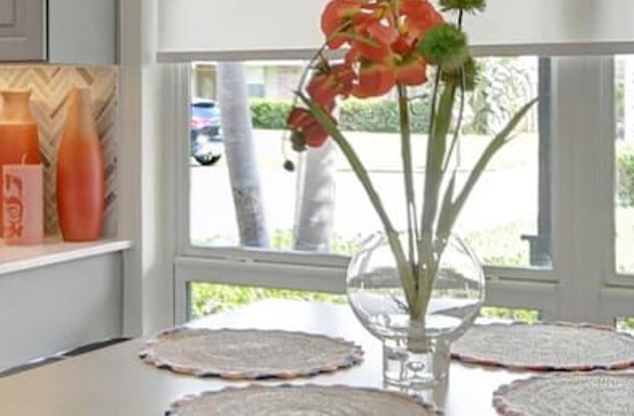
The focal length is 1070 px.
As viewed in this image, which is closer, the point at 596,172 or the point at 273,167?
the point at 596,172

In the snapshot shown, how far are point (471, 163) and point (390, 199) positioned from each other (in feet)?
0.85

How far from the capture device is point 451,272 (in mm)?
1507

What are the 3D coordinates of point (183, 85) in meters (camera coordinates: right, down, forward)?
(-0.40, -0.36, 3.19)

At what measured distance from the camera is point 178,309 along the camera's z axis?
3212mm

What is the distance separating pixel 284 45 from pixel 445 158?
1440 mm

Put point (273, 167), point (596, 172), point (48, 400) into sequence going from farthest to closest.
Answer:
point (273, 167)
point (596, 172)
point (48, 400)

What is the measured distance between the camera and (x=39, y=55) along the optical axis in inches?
112

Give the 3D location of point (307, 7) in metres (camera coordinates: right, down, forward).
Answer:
(-0.03, -0.54, 2.87)

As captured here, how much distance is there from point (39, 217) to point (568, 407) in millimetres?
1960

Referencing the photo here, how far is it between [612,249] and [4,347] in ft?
5.02

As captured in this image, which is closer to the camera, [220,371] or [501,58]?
[220,371]

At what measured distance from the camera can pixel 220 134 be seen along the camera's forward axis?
3.15 meters

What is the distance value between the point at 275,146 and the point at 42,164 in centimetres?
68

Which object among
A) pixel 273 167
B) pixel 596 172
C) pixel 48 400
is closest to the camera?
pixel 48 400

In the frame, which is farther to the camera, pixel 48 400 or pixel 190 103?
pixel 190 103

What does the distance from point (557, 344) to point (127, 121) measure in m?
1.71

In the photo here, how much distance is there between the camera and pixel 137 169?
3.11 meters

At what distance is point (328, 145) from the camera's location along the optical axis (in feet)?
9.91

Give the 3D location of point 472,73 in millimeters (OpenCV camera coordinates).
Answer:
(218, -189, 1496)

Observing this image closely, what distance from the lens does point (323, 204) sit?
3012 mm

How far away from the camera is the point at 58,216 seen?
3.08 metres

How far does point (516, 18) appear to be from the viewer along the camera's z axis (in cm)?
257
